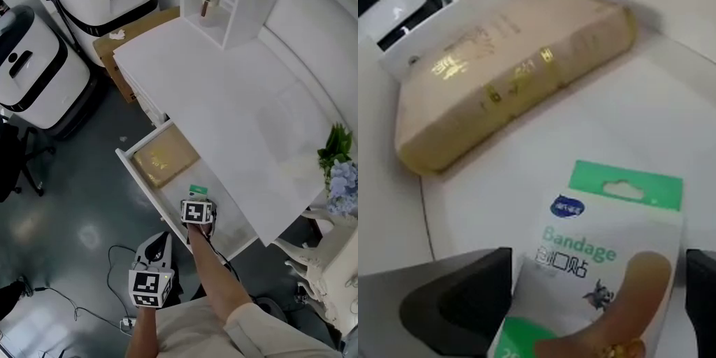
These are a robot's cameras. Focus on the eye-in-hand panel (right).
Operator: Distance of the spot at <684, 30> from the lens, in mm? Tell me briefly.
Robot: The spot at <684, 30> sits 113 mm from the camera.
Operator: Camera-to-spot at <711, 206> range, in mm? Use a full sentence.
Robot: In camera coordinates, the spot at <711, 206> has a depth of 89 mm.
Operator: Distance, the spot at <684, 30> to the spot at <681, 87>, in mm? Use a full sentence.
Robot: The segment joining the spot at <684, 30> and the spot at <681, 87> has a length of 53 mm.
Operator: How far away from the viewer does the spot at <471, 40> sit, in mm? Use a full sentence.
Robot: The image puts the spot at <471, 40> at a depth of 189 mm.
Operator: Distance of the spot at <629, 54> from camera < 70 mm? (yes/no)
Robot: No.
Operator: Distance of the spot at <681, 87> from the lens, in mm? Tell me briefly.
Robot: The spot at <681, 87> sits 125 mm from the camera.
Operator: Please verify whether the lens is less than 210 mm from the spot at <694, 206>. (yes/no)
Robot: Yes.
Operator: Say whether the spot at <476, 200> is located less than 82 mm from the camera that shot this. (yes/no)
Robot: No.
